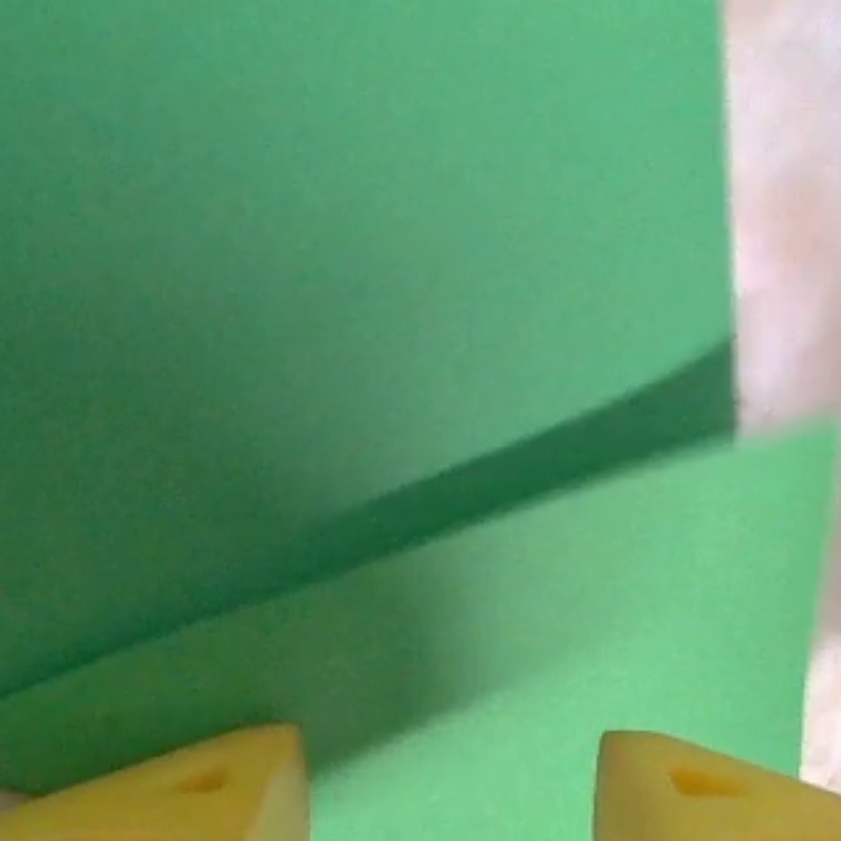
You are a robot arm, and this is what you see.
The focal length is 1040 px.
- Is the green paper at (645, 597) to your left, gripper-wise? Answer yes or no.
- No.
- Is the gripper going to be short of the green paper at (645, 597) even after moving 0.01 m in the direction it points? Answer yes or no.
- Yes.
